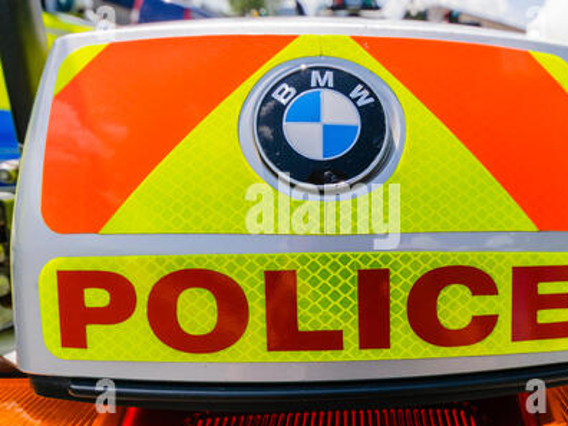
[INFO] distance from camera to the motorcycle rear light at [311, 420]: 0.332 m.
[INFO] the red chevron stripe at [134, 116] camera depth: 0.301 m.
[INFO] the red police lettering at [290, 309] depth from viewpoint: 0.299 m.
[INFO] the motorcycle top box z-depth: 0.295 m.
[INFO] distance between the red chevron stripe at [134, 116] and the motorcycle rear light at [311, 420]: 0.182 m.
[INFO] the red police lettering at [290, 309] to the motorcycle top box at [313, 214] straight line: 0.047 m.
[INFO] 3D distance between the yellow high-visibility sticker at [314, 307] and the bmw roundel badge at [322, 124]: 0.088 m.
